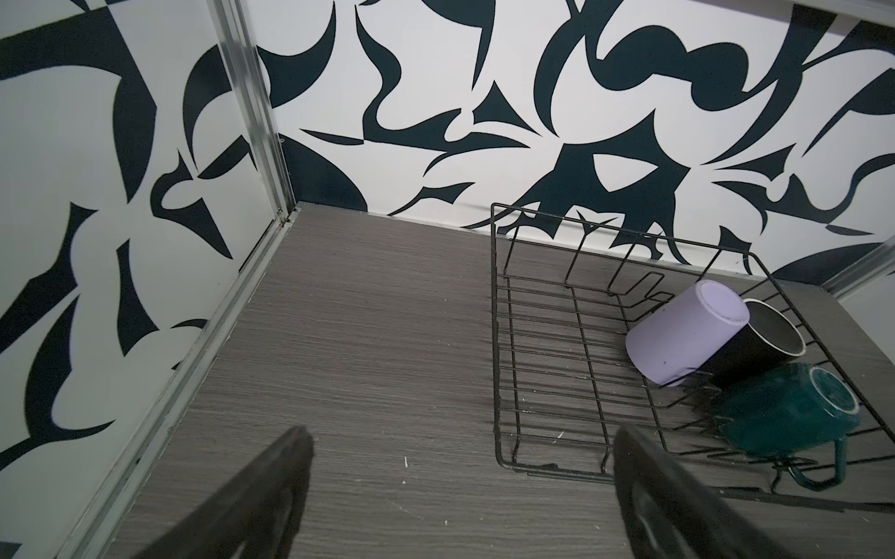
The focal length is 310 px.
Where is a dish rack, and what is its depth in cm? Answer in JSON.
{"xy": [570, 297], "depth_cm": 53.4}
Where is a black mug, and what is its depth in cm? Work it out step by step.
Location: (769, 342)
Edge pixels: (737, 381), (782, 314)
Size in the image = sqrt((782 - 737)^2 + (381 - 314)^2) = 81 px
Physical size ≈ 10.3 cm
Distance from the camera = focal length * physical size / size in the image = 310 * 10.3 / 81 = 39.4 cm
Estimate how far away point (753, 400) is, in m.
0.368
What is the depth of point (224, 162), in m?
0.411
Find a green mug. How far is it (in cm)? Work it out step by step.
Location: (790, 410)
Edge pixels: (767, 459), (819, 367)
Size in the image = sqrt((819 - 767)^2 + (459 - 367)^2) = 106 px
Physical size ≈ 11.8 cm
Distance from the camera = focal length * physical size / size in the image = 310 * 11.8 / 106 = 34.5 cm
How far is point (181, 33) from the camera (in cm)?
32.5
